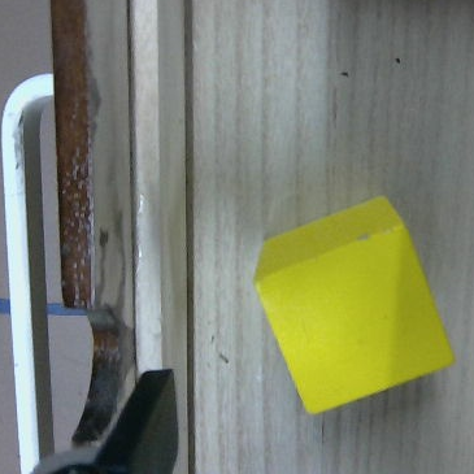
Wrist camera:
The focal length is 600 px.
Based on this wrist cam shot, is the white bent bar left of where the TCP is now? yes
In the gripper's frame of reference, is the white bent bar up or down from the jaws' axis, and how much? No need to be exact. Don't use digits. up three inches
If the gripper moves 1 inch in the direction it points, is it still short of the white bent bar, or not? yes
